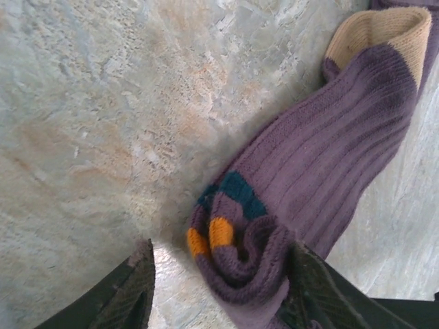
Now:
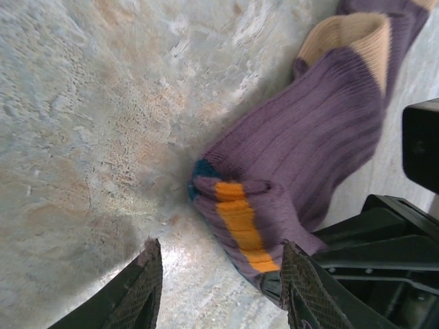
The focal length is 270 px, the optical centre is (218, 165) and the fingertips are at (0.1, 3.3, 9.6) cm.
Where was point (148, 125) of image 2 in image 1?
[191, 97]
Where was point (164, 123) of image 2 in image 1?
[206, 97]
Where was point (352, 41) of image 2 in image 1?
[389, 38]
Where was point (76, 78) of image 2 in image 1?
[127, 43]
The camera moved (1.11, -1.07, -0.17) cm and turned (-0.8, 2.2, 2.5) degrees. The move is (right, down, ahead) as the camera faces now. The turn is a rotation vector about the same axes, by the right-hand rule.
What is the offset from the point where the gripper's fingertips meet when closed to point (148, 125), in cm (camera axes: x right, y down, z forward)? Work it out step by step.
Same point in image 1: (191, 97)
Lens distortion: small
With the camera's turn undone = (191, 97) rotated by (0.8, -2.2, -2.5) degrees = (177, 94)
Disparity in y = 94 − 125 = -31 px
Pixels from centre = 94 − 165 = -71 px
Depth = (focal length × move down − pixels from centre × move ahead) ÷ disparity = (270 × (-1.07) − (-71) × (-0.17)) ÷ (-31) = (-288.9 − 12.07) ÷ (-31) = -300.97 ÷ (-31) = 9.7 cm
Right of the camera = (x − centre x) × depth ÷ focal length = (148 − 218) × 9.7 ÷ 270 = -2.5 cm
Down from the camera = (y − centre y) × depth ÷ focal length = (125 − 165) × 9.7 ÷ 270 = -1.4 cm
Offset = (right, down, depth) − fingertips = (-2.5, -1.4, 9.7) − (0.1, 3.3, 9.6) = (-2.6, -4.7, 0.1) cm
Between the fingers? no
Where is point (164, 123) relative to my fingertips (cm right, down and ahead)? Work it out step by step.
Same point in image 1: (206, 97)
Lens distortion: small
With the camera's turn undone = (206, 97) rotated by (0.8, -2.2, -2.5) degrees = (192, 94)
Disparity in y = 94 − 123 = -29 px
Pixels from centre = 94 − 165 = -71 px
Depth = (focal length × move down − pixels from centre × move ahead) ÷ disparity = (270 × (-1.07) − (-71) × (-0.17)) ÷ (-29) = (-288.9 − 12.07) ÷ (-29) = -300.97 ÷ (-29) = 10.4 cm
Right of the camera = (x − centre x) × depth ÷ focal length = (164 − 218) × 10.4 ÷ 270 = -2.1 cm
Down from the camera = (y − centre y) × depth ÷ focal length = (123 − 165) × 10.4 ÷ 270 = -1.6 cm
Offset = (right, down, depth) − fingertips = (-2.1, -1.6, 10.4) − (0.1, 3.3, 9.6) = (-2.2, -4.9, 0.8) cm
Between the fingers? no
